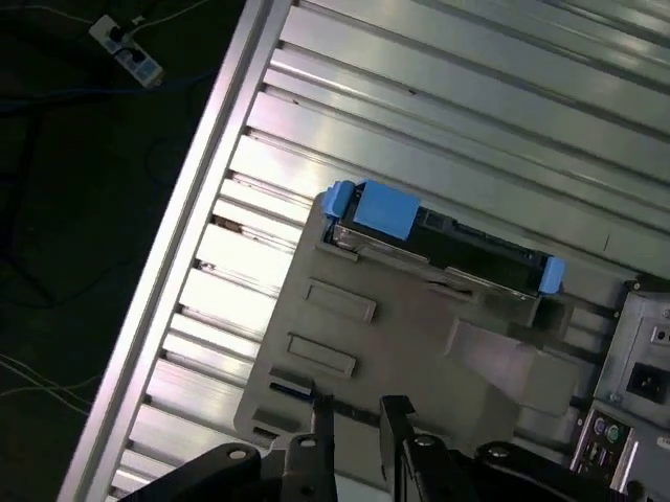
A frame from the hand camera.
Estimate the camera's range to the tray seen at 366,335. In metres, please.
about 0.33 m
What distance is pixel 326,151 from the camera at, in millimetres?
about 348 mm
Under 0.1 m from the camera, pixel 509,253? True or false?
false
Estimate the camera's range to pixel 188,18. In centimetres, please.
about 119 cm
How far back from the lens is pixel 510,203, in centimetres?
about 35 cm
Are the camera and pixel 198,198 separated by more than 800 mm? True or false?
false
